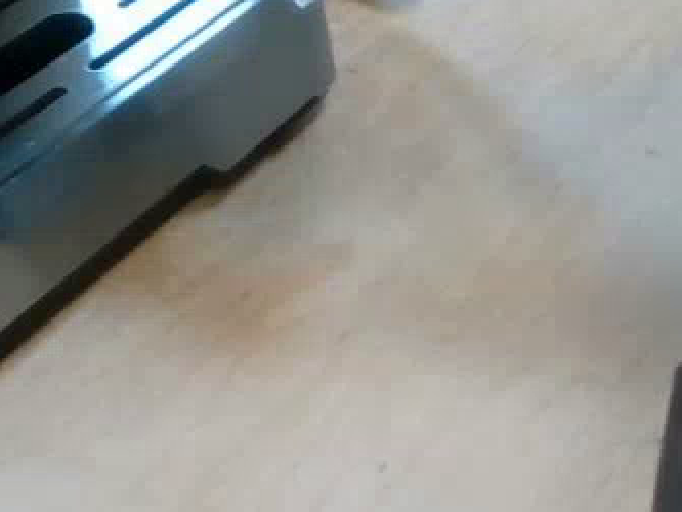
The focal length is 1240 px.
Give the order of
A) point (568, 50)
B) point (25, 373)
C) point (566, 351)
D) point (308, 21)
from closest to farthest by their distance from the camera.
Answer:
point (25, 373) → point (566, 351) → point (308, 21) → point (568, 50)

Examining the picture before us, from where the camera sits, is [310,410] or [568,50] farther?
[568,50]

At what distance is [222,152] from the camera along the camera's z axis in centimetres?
40.7

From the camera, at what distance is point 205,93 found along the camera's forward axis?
0.39m

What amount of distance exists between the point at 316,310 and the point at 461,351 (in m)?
0.05

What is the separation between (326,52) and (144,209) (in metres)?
0.10

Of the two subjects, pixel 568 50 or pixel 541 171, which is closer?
pixel 541 171

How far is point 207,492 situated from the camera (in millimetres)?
340

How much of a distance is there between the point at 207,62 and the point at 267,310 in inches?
3.21

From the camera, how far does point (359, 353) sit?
382 millimetres

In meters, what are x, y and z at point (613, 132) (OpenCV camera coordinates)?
(0.102, -0.047, 0.476)

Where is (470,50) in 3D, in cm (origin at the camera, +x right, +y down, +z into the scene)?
(5.3, -8.4, 50.8)

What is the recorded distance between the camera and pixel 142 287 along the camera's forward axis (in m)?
0.39

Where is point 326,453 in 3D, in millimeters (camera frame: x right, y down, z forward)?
(-4, 56, 354)

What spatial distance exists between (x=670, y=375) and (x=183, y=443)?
0.490 feet

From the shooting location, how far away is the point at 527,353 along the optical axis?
0.39 metres

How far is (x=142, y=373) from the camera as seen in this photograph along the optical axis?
1.206 feet

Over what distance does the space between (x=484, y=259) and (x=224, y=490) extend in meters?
0.13

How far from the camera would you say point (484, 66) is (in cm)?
50.1

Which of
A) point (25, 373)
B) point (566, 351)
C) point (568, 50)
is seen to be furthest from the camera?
point (568, 50)

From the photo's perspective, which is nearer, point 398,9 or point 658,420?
point 658,420

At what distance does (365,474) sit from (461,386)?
0.04 m

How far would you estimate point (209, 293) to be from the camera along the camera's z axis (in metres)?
0.39
